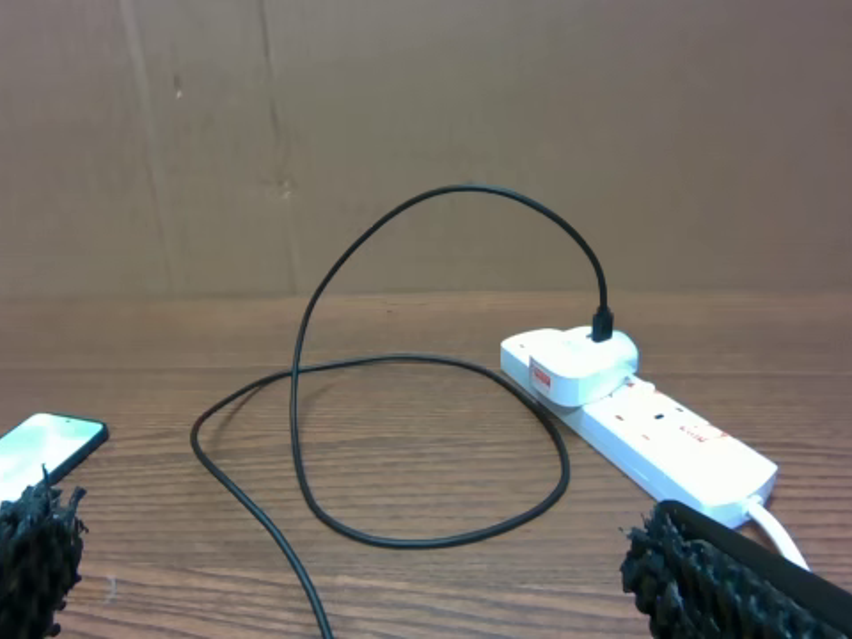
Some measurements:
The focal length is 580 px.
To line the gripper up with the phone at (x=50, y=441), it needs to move 9.2 in to the left.
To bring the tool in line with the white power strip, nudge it right.
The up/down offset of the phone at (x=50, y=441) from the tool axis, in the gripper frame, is 7.3 in down.
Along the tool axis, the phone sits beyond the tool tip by 10.6 in.
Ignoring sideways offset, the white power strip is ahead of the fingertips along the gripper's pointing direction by 7.4 in.
